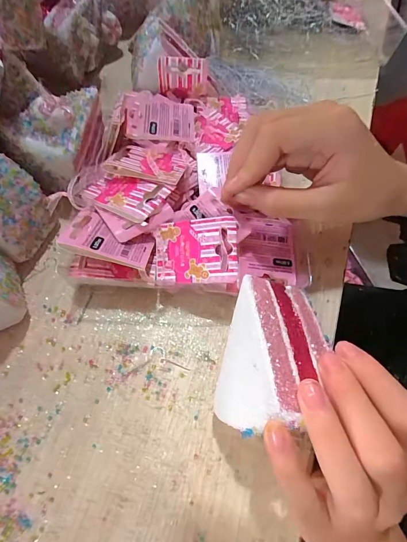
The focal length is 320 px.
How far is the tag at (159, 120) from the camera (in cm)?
28.3
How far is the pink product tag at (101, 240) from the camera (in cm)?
22.6
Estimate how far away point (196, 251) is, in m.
0.222
